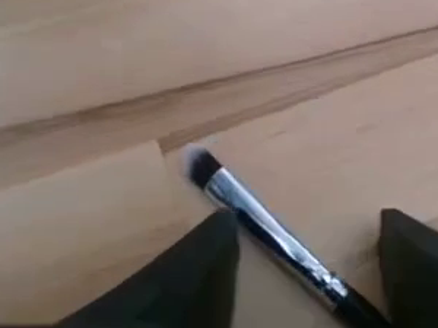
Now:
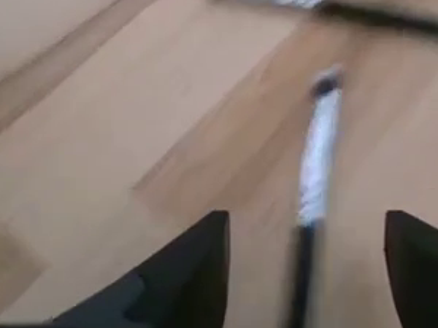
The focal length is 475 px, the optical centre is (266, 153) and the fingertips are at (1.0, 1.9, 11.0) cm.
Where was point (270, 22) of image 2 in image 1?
out of view
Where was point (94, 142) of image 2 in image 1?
[314, 187]
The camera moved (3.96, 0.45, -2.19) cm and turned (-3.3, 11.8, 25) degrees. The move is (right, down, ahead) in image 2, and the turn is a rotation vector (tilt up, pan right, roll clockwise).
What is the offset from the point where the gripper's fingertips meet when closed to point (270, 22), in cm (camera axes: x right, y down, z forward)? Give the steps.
Same point in image 1: out of view, so can't triangulate
Estimated depth ≈ 15.7 cm
Right of the camera = (x - centre x) · depth / focal length = (270 - 266) · 15.7 / 475 = 0.1 cm
Down from the camera = (y - centre y) · depth / focal length = (22 - 153) · 15.7 / 475 = -4.3 cm
Offset = (right, down, depth) - fingertips = (0.1, -4.3, 15.7) - (1.0, 1.9, 11.0) = (-0.9, -6.2, 4.7) cm
Between the fingers? no
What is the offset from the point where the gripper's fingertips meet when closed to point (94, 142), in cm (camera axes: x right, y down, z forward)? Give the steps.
Same point in image 1: (314, 187)
Lens distortion: small
With the camera's turn undone = (314, 187) rotated by (3.3, -11.8, -25) degrees = (223, 158)
Shift in x = 223 - 94 = 129 px
Pixels from centre = 223 - 266 = -43 px
Depth = (focal length · move right - pixels from centre · move ahead) / shift = (475 · 3.96 - (-43) · (-2.19)) / 129 = (1881 - 94.17) / 129 = 1786.83 / 129 = 13.9 cm
Right of the camera = (x - centre x) · depth / focal length = (94 - 266) · 13.9 / 475 = -5.0 cm
Down from the camera = (y - centre y) · depth / focal length = (142 - 153) · 13.9 / 475 = -0.3 cm
Offset = (right, down, depth) - fingertips = (-5.0, -0.3, 13.9) - (1.0, 1.9, 11.0) = (-6.0, -2.2, 2.9) cm
Between the fingers? no
